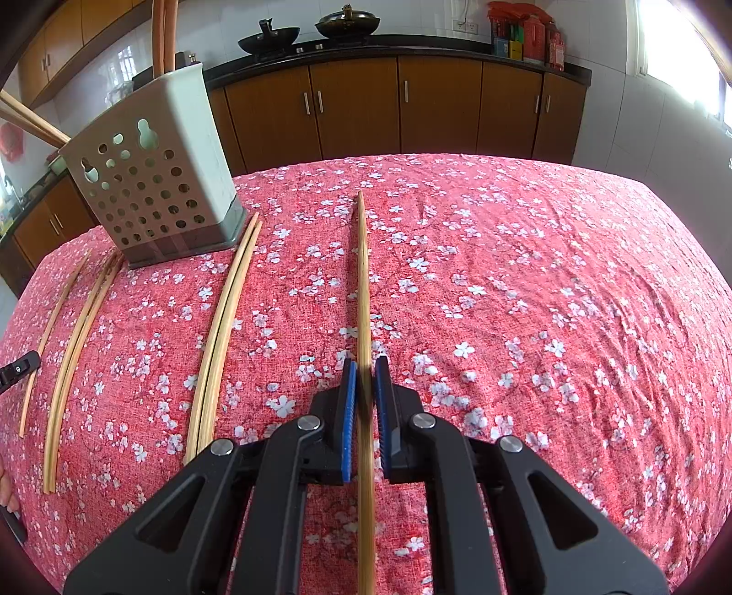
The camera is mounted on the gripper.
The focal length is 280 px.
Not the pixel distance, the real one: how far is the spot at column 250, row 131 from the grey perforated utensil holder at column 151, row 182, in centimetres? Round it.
About 120 centimetres
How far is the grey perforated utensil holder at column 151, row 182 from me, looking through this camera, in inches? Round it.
About 6 inches
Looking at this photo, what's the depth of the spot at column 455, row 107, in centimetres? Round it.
About 109 centimetres
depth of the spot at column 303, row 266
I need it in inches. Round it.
About 7 inches
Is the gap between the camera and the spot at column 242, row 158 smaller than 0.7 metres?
No
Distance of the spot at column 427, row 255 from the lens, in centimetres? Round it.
About 18 centimetres
